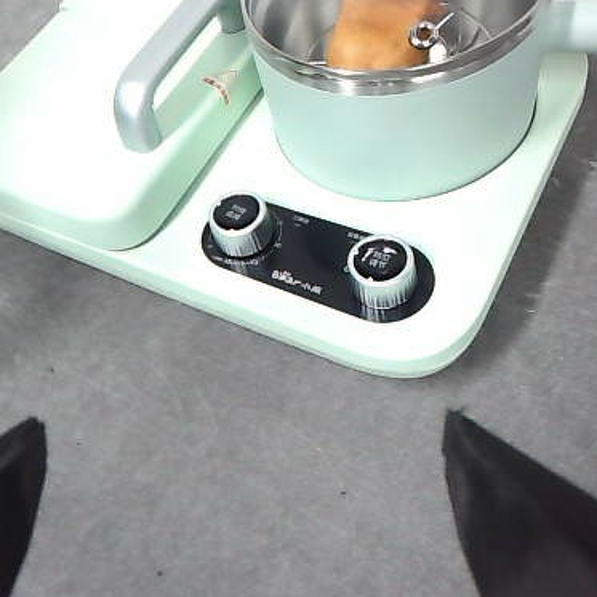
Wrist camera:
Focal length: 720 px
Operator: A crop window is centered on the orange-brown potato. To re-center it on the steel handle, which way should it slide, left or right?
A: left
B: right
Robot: A
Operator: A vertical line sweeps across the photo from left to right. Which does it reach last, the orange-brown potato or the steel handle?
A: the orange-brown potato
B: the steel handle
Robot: A
